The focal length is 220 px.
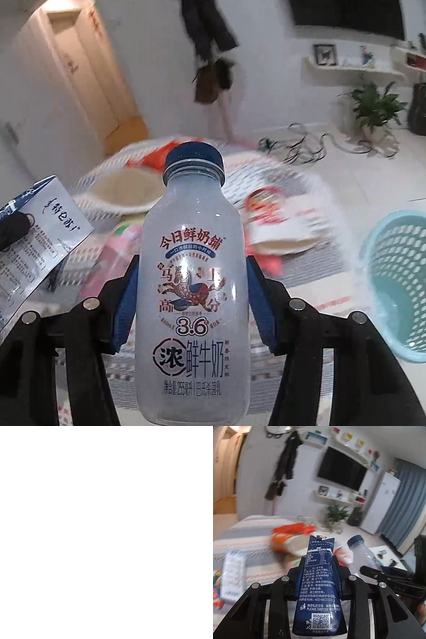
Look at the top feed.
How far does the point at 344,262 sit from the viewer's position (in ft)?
0.712

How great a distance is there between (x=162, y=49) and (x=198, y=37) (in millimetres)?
577

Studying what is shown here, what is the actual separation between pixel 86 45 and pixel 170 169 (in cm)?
356.0

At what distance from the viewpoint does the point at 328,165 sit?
4.539 ft

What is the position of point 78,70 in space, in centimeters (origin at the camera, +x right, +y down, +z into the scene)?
(-174.8, -191.0, 209.1)

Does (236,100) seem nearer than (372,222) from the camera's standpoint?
No

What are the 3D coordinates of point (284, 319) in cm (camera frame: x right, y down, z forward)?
(2.5, 3.7, 6.8)

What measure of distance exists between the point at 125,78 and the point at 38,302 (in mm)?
1805

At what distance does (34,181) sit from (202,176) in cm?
188.1

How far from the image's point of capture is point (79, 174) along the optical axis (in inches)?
75.84

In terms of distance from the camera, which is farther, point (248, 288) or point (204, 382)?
point (248, 288)

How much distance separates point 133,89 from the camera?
1.552 meters

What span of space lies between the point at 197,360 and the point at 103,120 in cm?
335.9

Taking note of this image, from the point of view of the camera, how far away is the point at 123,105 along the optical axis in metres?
2.935

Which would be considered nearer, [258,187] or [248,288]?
[248,288]

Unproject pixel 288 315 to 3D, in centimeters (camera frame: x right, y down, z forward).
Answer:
(2.7, 3.6, 7.0)

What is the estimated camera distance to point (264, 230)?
20.3cm

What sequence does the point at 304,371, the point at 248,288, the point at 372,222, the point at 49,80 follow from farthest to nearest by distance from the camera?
the point at 49,80
the point at 372,222
the point at 248,288
the point at 304,371

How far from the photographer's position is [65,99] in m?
1.681

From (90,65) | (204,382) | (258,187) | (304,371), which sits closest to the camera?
(304,371)

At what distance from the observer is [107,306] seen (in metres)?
0.069

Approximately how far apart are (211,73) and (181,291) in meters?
1.417

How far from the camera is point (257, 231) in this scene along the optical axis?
0.202 m
